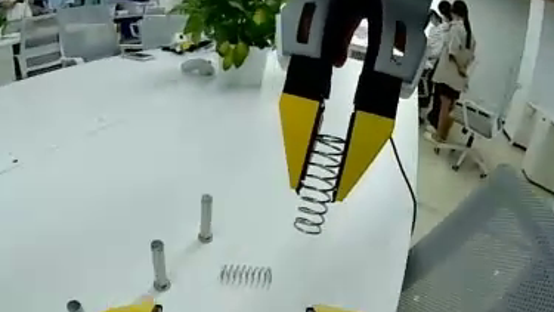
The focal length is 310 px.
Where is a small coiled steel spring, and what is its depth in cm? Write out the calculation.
Position in the image: (243, 275)
Opposite edges: (221, 273), (271, 277)
Size in the image = sqrt((271 - 221)**2 + (277 - 273)**2) = 50 px
Actual size ~ 5.1 cm
Depth = focal length * actual size / size in the image = 310 * 5.1 / 50 = 31.6 cm
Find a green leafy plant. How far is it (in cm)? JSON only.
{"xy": [234, 14], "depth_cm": 76.4}
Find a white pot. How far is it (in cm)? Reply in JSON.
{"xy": [250, 76], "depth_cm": 88.8}
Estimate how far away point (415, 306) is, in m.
0.289
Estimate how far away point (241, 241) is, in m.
0.350
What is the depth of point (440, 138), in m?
2.885
